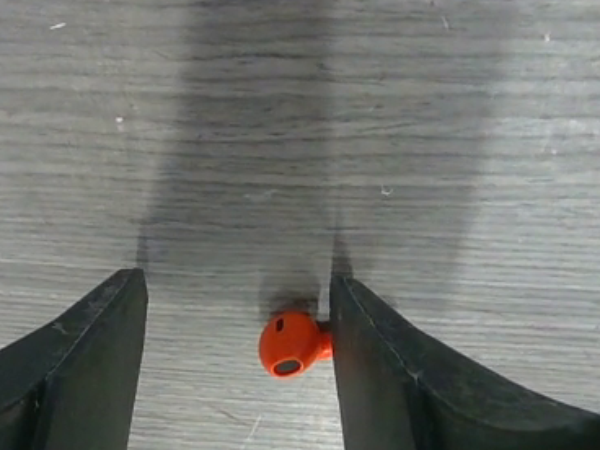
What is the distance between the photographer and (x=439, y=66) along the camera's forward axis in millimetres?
122

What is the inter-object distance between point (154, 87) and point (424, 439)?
8.5cm

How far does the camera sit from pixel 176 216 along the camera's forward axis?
14.2 cm

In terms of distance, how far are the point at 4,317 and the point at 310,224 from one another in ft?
0.278

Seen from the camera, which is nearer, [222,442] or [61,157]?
[61,157]

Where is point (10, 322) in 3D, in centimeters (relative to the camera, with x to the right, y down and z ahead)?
(-7.6, 2.5, 16.1)

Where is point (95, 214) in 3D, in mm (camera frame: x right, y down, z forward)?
(-47, -2, 143)

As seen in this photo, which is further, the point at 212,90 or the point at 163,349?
the point at 163,349

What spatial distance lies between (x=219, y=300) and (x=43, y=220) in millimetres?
46

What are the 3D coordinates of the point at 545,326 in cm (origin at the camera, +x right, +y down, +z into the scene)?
(5.7, 2.4, 15.6)

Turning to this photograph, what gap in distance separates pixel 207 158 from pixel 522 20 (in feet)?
0.216

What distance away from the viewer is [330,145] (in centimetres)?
13.2

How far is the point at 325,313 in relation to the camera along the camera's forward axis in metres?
0.156

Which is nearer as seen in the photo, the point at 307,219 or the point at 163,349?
the point at 307,219

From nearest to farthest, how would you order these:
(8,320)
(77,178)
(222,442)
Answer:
(77,178) → (8,320) → (222,442)

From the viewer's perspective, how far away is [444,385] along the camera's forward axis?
8.4cm

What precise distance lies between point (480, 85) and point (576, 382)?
0.277 feet

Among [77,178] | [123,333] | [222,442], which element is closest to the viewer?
[123,333]

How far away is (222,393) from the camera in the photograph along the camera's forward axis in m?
0.172

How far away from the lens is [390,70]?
0.123 meters

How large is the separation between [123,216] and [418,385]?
0.084 meters

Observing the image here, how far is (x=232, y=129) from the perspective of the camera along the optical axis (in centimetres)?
13.0

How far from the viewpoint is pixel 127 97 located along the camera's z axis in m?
0.127
